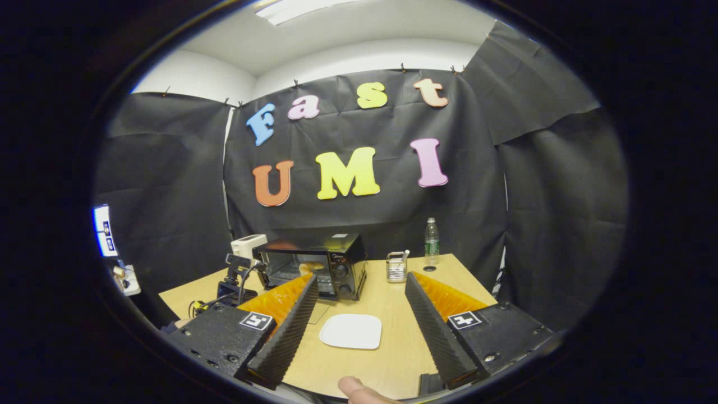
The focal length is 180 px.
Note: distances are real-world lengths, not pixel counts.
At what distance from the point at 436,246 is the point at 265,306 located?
0.700 m

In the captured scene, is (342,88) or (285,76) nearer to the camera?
(342,88)

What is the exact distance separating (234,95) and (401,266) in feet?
7.514

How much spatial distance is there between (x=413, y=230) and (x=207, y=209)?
1.340m

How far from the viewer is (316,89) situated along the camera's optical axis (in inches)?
44.12

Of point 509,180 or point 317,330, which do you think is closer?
point 317,330

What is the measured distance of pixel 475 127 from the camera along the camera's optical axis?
32.77 inches

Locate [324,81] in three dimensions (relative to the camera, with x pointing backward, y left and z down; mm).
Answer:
(-1107, 289, -1130)

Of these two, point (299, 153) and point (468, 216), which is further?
point (299, 153)

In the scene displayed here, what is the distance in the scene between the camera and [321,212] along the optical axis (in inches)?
40.68

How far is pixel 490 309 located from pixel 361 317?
1.372 feet

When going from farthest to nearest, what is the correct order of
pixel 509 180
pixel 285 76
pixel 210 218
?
pixel 285 76 → pixel 210 218 → pixel 509 180

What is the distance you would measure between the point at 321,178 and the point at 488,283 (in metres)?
1.258

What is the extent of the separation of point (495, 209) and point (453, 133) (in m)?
0.532

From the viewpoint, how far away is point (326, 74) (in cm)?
117.4

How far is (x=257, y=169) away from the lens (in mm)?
1139

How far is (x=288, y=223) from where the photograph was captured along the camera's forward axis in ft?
3.500

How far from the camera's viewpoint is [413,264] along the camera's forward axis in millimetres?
722

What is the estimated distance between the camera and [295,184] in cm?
107.4

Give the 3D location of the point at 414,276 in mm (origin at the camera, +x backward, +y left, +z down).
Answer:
(-137, -45, 68)

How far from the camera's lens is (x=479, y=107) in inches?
32.41

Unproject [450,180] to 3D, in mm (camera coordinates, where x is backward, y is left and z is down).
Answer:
(-872, -476, -153)

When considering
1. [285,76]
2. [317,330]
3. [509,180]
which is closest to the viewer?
[317,330]
